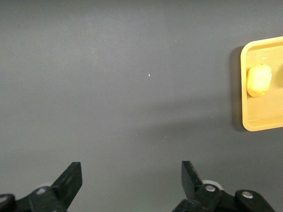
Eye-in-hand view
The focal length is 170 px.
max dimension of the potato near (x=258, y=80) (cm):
9.0
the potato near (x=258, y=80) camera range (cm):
46.3
